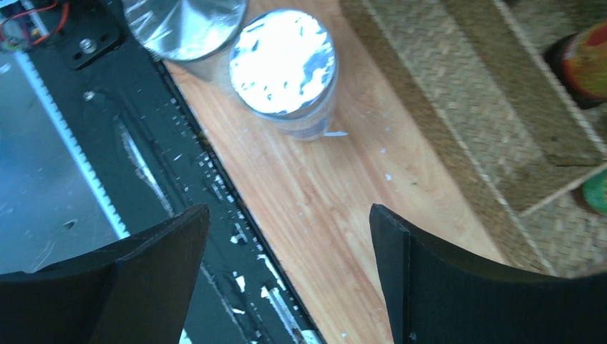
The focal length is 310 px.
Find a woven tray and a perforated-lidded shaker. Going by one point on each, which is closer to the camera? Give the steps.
Woven tray: pixel (515, 140), depth ≈ 28.9 cm
Perforated-lidded shaker: pixel (283, 56), depth ≈ 16.1 cm
Depths: 16.1 < 28.9
Closer to the camera: perforated-lidded shaker
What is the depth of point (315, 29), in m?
0.160
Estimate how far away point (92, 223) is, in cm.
32.9
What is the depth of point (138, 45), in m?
0.328
